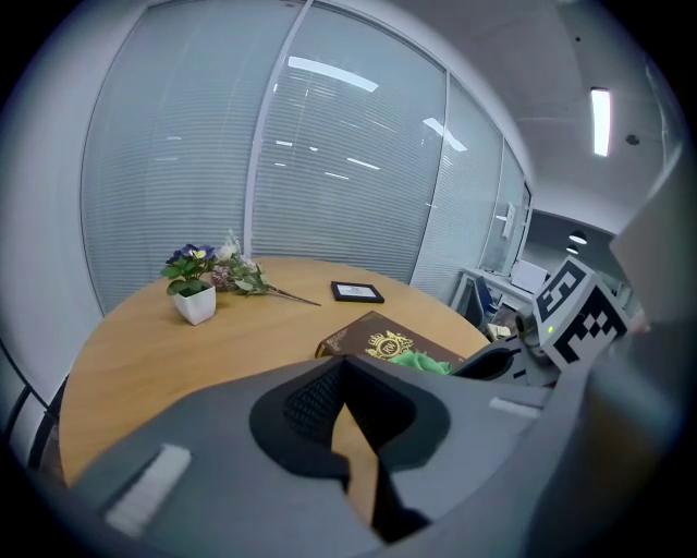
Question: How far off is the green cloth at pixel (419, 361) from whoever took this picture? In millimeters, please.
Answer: Approximately 164 millimeters.

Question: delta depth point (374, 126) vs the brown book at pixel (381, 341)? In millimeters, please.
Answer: Approximately 439 millimeters.

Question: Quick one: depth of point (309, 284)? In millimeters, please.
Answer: Approximately 519 millimeters.

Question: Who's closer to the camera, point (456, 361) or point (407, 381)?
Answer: Point (407, 381).

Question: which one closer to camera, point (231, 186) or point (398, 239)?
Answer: Point (231, 186).

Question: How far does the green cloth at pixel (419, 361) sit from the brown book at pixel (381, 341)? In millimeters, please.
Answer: Approximately 93 millimeters.

